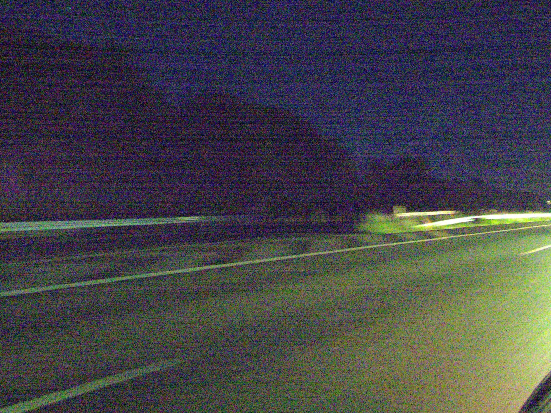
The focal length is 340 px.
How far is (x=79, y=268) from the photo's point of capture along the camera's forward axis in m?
7.69

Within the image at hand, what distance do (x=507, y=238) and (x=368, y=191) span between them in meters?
30.5

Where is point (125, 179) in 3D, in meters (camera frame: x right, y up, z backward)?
(-9.51, 1.67, -22.03)

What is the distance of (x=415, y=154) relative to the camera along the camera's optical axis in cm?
6387

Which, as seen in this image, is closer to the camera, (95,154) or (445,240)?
(445,240)

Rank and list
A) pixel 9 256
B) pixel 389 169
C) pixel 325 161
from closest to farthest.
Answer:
pixel 9 256 < pixel 325 161 < pixel 389 169

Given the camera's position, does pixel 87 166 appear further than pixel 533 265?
Yes

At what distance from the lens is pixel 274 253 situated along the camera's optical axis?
10016 millimetres

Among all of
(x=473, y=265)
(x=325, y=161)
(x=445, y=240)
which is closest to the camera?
(x=473, y=265)

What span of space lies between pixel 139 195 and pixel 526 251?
17964 millimetres

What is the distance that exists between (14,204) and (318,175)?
25.9 metres

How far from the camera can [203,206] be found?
23.9 m

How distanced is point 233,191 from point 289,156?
19.9 ft

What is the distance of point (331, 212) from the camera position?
31133mm

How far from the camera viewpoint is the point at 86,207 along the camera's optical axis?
19.1 m

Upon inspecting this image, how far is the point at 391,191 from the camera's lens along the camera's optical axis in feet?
176

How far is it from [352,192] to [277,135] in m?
13.4

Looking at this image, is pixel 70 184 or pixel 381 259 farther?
pixel 70 184

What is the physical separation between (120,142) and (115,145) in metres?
0.31

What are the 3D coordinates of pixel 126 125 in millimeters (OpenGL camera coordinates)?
(-8649, 4530, -20134)

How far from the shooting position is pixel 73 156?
16.1 meters

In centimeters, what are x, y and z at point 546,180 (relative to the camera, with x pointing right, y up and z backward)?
(5040, 472, -6192)

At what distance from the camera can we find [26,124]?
14.0 meters
